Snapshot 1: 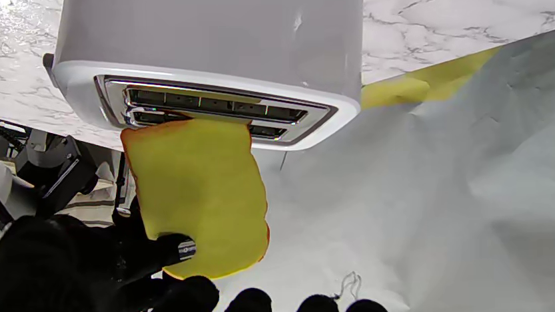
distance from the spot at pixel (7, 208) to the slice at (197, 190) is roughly 13 cm
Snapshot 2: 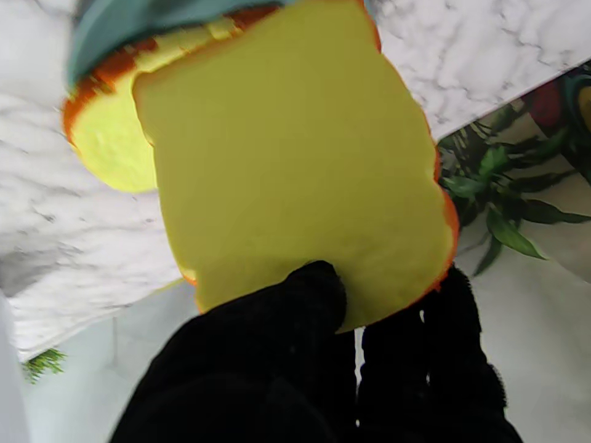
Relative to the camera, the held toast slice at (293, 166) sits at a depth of 11 cm.
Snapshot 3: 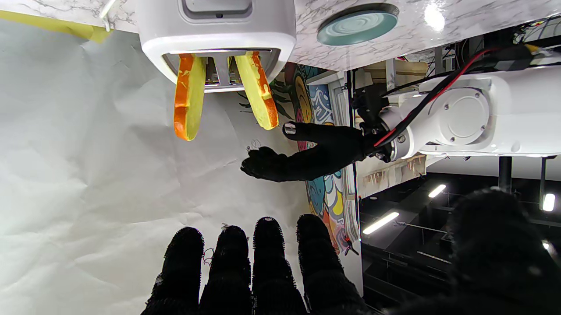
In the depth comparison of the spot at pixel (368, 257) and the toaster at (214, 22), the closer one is the toaster at (214, 22).
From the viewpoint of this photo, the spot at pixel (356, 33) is 59 cm away.
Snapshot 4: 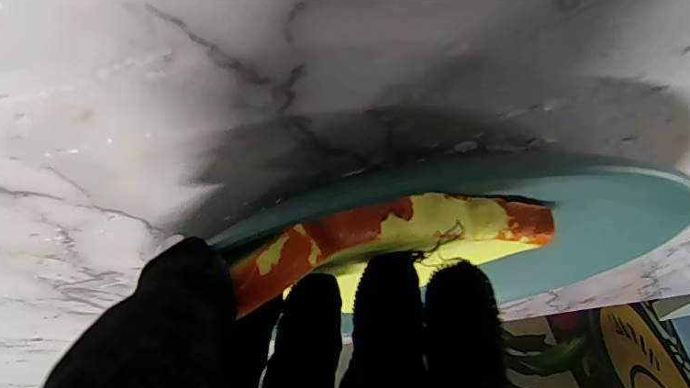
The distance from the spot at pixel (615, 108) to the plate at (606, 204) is 3 cm.
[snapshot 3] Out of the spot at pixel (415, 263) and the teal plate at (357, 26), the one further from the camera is the spot at pixel (415, 263).
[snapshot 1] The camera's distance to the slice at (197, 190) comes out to 29 cm.
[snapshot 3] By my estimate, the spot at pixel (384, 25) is 55 cm from the camera.
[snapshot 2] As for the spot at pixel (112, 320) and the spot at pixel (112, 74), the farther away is the spot at pixel (112, 320).
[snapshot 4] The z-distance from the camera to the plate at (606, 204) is 15 cm.
